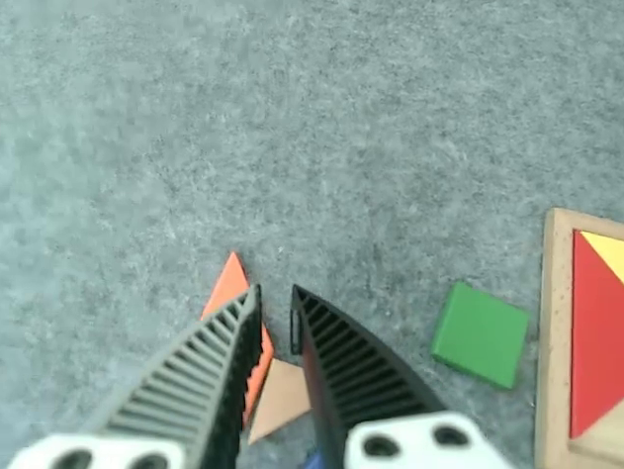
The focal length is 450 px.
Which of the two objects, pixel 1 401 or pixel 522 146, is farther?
pixel 522 146

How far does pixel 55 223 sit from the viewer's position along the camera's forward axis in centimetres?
20.9

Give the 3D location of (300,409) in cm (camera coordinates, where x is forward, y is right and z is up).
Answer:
(17.9, -0.5, -7.0)

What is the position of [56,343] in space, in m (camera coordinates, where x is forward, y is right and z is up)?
(0.190, -0.108, -0.046)

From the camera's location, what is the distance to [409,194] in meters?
0.23

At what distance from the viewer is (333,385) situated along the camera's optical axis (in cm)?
9.2

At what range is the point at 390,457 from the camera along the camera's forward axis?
74 mm

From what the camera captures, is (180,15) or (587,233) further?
(180,15)

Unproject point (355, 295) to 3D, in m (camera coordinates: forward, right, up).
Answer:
(0.206, 0.020, -0.028)

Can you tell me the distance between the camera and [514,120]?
248 mm

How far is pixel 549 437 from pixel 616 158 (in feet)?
0.50

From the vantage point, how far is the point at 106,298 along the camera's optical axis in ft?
0.65

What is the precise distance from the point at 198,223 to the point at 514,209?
15.8cm

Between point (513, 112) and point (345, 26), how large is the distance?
4.27 inches

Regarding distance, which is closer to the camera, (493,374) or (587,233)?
(493,374)

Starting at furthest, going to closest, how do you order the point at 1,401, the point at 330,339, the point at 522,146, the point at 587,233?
the point at 522,146 → the point at 587,233 → the point at 1,401 → the point at 330,339

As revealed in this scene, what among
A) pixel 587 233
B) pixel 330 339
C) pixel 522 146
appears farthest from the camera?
pixel 522 146

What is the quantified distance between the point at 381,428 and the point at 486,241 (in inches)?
6.48

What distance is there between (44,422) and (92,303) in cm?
5.0

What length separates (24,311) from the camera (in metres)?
0.19

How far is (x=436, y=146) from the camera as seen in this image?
238mm

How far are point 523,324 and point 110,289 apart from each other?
0.18 meters

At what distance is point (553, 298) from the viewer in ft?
0.68
